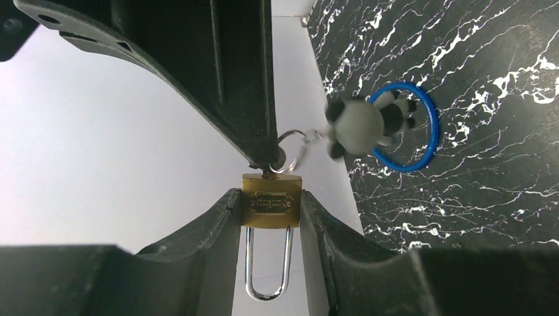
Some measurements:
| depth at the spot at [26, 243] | 60.6 cm. |
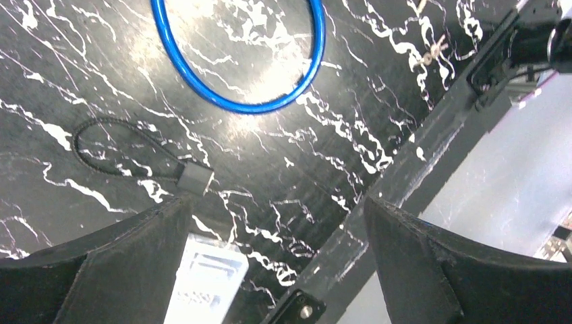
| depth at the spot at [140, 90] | 29.3 cm. |
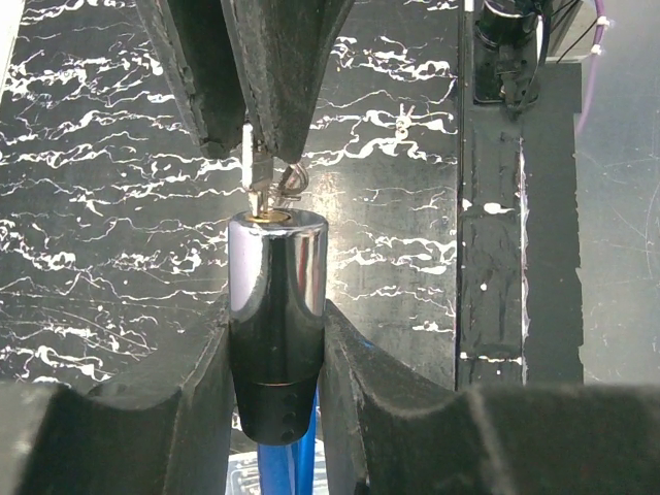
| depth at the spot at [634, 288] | 48.4 cm. |
